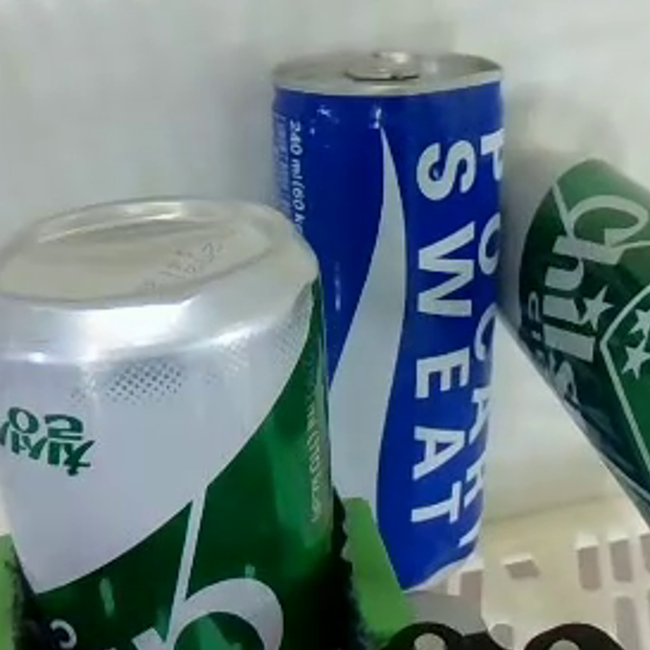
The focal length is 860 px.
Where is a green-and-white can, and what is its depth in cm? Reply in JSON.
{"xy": [163, 510], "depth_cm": 10.9}
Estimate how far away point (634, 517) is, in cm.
26.1
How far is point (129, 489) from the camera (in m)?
0.108
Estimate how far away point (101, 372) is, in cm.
10.2
